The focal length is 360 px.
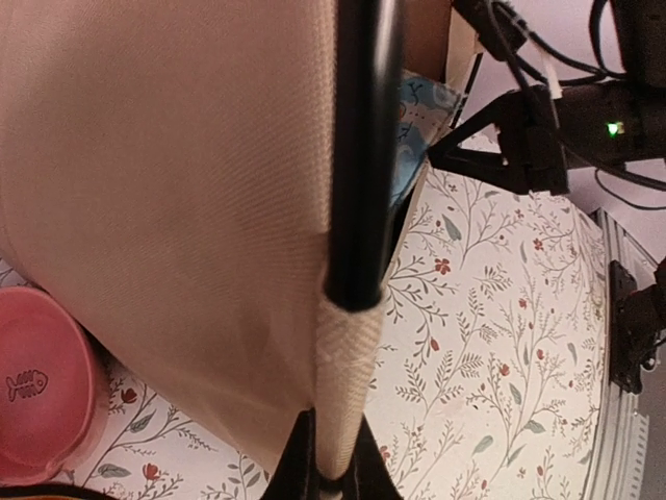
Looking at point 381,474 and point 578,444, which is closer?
point 381,474

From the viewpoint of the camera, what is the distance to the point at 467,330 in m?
0.30

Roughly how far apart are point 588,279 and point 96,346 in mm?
536

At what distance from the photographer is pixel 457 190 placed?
386 millimetres

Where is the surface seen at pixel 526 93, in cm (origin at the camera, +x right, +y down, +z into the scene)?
(11.6, -8.9, 17.4)

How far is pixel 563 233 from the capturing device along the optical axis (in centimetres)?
41.5

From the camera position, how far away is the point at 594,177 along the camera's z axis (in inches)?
18.28

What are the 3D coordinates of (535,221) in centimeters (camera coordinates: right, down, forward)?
(26.6, -3.1, 40.6)

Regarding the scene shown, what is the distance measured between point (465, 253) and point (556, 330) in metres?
0.14

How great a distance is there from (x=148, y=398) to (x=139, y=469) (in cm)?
5.0

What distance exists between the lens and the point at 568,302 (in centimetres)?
35.4

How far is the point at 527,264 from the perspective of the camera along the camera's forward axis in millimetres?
362

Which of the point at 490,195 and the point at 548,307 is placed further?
the point at 490,195

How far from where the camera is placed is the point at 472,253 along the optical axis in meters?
0.34

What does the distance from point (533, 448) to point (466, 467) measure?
80 mm

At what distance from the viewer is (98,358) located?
18.6 centimetres

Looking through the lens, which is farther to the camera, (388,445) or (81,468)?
(388,445)

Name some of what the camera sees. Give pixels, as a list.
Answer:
- pet tent [156, 177]
